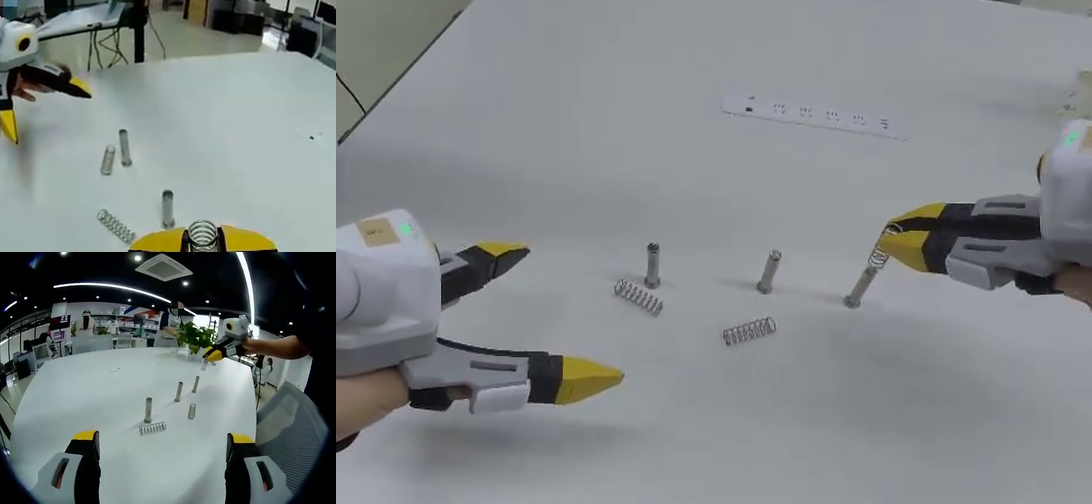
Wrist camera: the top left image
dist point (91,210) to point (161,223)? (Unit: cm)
9.1 centimetres
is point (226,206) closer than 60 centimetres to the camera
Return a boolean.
true
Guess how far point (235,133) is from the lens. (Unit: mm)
407 millimetres
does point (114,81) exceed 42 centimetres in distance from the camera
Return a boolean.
true
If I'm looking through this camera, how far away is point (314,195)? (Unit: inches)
11.1 inches
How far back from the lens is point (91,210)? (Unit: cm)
26.8 centimetres
